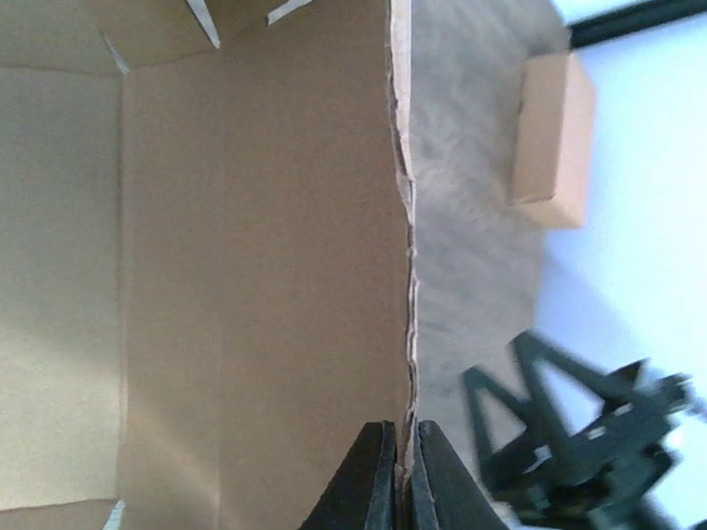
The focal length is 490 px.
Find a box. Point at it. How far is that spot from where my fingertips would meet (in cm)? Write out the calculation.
Where the fingertips would meet: at (400, 450), depth ≈ 9.5 cm
Box: at (558, 113), depth ≈ 54.0 cm
Ahead = object depth - fingertip depth = 54.0 - 9.5 = 44.5 cm
Right of the fingertips ≈ 17.7 cm
Down from the fingertips ≈ -20.9 cm
Distance = sqrt(ahead^2 + right^2 + down^2) = sqrt(44.5^2 + 17.7^2 + (-20.9)^2) = 52.3 cm
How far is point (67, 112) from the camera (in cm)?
16.6
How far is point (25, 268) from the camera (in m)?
0.16
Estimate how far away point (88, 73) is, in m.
0.17
